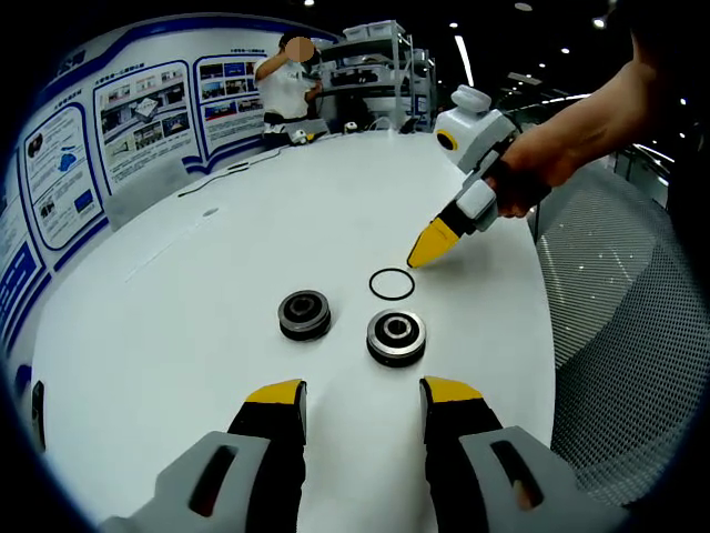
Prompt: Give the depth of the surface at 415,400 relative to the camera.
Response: Approx. 13.4 centimeters.

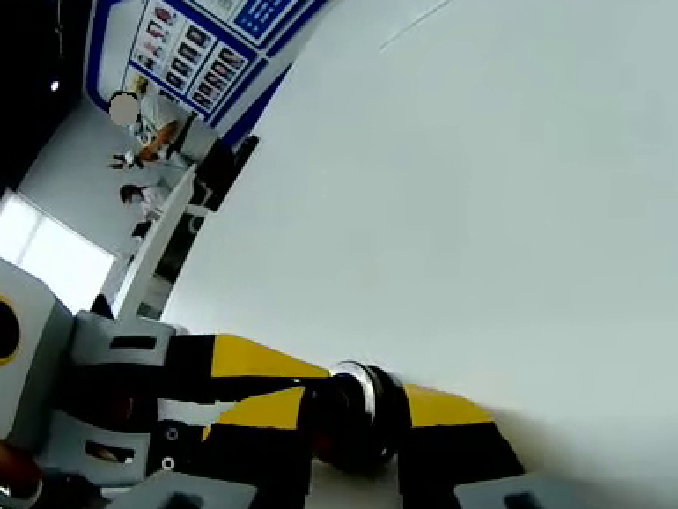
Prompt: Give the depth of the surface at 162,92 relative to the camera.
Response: Approx. 311.6 centimeters.

